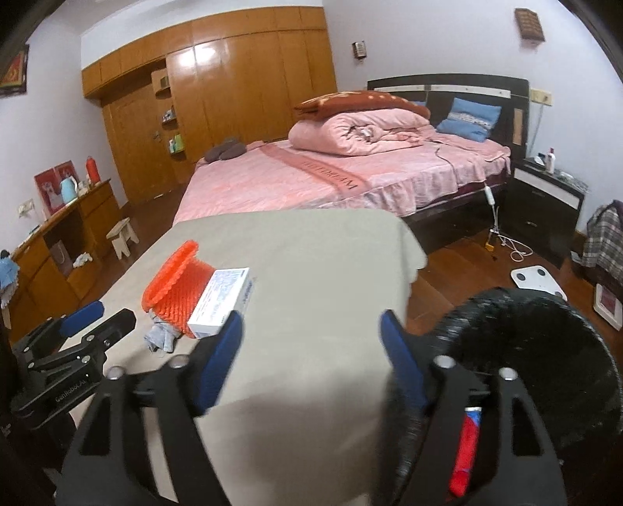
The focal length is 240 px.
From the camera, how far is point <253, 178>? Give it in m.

1.025

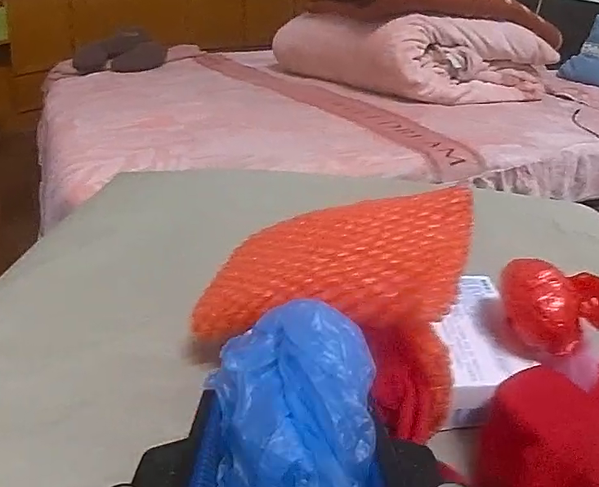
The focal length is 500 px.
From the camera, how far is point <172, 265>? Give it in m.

0.372

